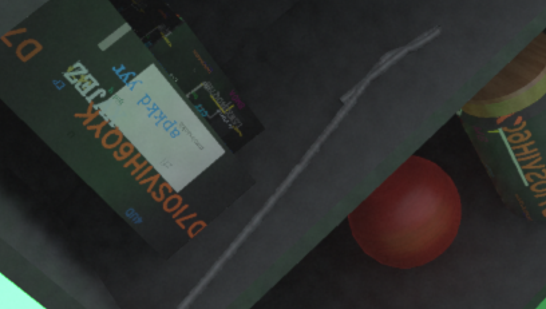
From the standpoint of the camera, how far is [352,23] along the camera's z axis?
0.51m

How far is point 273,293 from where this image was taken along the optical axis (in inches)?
24.96

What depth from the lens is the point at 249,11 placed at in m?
0.56

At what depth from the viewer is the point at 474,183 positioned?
599 mm

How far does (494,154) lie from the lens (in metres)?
0.50
